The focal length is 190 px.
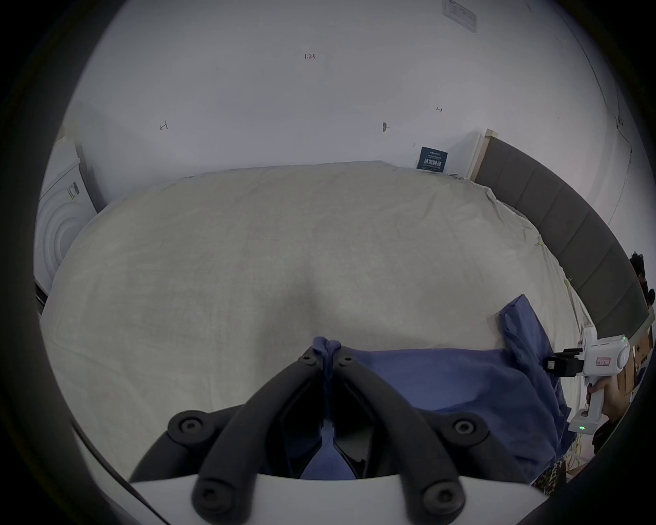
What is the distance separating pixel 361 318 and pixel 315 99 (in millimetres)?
802

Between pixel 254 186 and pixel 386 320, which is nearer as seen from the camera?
pixel 386 320

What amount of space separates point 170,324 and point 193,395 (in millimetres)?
121

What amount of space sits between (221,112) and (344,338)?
89.6 centimetres

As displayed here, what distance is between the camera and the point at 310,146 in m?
0.740

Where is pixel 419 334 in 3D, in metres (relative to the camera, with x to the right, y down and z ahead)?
(0.137, 0.109, 0.261)

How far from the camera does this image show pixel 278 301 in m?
0.284

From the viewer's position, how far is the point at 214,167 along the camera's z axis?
71.1 cm

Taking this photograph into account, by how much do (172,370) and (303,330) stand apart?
0.209 m

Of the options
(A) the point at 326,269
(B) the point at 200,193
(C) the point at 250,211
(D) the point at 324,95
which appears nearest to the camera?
(A) the point at 326,269

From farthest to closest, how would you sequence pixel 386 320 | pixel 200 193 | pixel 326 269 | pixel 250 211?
pixel 200 193, pixel 250 211, pixel 326 269, pixel 386 320

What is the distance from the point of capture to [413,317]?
28.1cm

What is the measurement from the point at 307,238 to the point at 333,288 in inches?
5.12

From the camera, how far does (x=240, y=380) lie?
0.201 m

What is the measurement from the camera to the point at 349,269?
339 millimetres

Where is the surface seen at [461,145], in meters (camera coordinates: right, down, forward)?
(0.727, -0.644, 0.771)

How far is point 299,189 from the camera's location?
541 mm

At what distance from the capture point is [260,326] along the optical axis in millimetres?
254

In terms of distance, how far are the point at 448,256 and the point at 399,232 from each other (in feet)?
0.415

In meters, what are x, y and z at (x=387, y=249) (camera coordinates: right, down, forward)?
(0.121, -0.028, 0.383)

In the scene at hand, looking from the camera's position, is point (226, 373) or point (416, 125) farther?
point (416, 125)

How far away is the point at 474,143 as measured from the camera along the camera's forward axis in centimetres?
75.3

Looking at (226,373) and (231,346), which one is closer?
(226,373)
